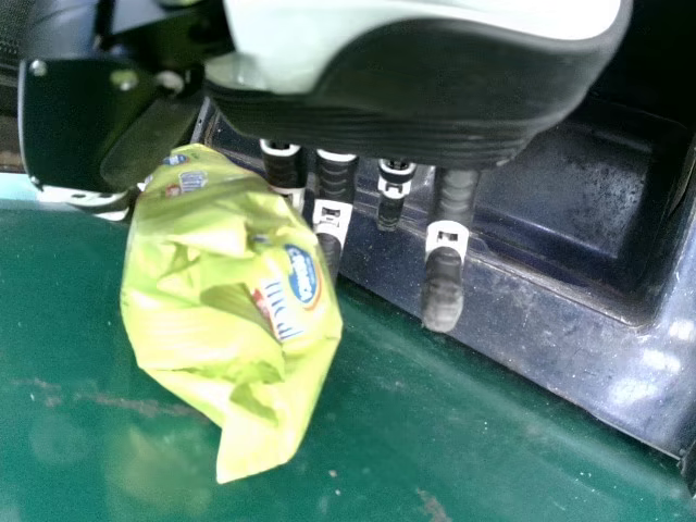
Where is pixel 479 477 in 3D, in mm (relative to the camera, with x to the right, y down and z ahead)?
(29, 61, 87)

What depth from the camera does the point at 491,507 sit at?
0.077 m

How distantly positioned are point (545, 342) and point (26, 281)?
17.8cm

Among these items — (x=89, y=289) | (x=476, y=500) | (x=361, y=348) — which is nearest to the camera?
(x=476, y=500)

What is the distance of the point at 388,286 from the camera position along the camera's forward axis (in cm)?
18.7

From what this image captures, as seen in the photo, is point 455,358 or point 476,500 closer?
point 476,500

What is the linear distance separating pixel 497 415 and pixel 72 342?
125 mm

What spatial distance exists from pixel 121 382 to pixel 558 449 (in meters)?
0.123

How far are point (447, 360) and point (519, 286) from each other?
1.57 inches

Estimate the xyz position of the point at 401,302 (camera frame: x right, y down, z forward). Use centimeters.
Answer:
(1.7, 3.0, 18.0)

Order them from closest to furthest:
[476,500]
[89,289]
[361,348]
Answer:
[476,500] → [89,289] → [361,348]

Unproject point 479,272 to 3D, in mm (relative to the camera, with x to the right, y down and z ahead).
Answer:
(47, 15, 158)

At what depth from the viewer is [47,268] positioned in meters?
0.106

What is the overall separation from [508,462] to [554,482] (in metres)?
0.015

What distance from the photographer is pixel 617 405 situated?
11.4cm

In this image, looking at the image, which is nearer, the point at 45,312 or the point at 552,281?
the point at 45,312

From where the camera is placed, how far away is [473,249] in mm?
164

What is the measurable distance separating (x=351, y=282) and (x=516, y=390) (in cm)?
9.8

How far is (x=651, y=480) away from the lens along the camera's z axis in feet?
0.298

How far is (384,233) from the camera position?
194 millimetres

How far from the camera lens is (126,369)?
0.267ft

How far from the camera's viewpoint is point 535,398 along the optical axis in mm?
131

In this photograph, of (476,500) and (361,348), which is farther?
(361,348)
